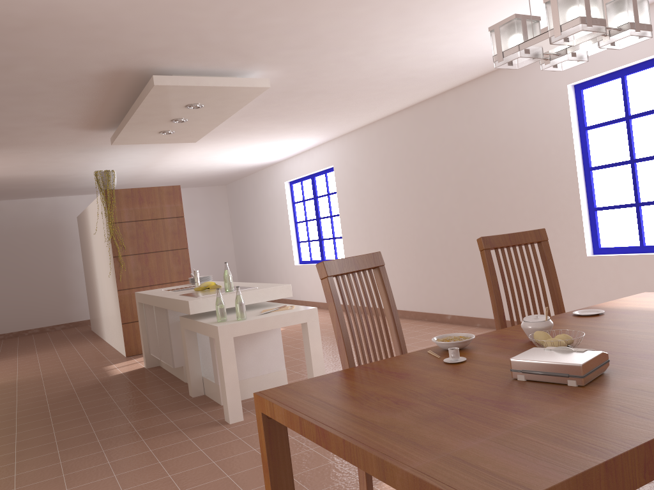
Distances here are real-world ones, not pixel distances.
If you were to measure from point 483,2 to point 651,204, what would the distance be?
2.03 metres

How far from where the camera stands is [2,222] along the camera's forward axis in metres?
10.3

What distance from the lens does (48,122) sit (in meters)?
5.22

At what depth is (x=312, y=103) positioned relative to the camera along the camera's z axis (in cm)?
574

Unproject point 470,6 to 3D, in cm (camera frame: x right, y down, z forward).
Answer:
(92, -154, 364)

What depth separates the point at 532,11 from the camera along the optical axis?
3872mm

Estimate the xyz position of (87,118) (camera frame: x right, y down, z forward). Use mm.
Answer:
(-2230, -1176, 5281)

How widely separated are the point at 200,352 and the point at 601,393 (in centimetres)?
370

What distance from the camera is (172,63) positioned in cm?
404

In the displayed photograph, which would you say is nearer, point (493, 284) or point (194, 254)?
point (493, 284)

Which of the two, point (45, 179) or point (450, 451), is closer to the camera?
point (450, 451)

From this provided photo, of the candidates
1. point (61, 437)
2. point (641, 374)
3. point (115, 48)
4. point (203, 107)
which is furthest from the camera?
point (203, 107)

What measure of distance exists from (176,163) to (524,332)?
744cm

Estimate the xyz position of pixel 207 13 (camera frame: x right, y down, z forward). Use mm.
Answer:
(-686, -1333, 3260)

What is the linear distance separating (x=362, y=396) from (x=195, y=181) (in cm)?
1006

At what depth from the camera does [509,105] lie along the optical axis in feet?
17.2

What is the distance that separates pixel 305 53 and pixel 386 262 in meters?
3.64

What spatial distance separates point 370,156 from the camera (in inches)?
289

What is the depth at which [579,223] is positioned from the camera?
474 cm

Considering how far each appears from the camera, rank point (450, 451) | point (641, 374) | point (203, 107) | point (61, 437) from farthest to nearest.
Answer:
point (203, 107)
point (61, 437)
point (641, 374)
point (450, 451)

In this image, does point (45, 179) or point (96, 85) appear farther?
point (45, 179)

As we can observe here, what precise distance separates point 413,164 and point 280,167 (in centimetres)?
368

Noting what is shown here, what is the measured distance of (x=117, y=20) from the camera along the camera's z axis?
10.5ft
